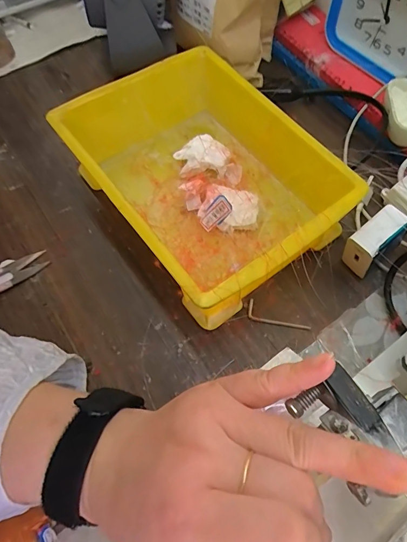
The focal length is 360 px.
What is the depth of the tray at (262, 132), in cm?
34.5
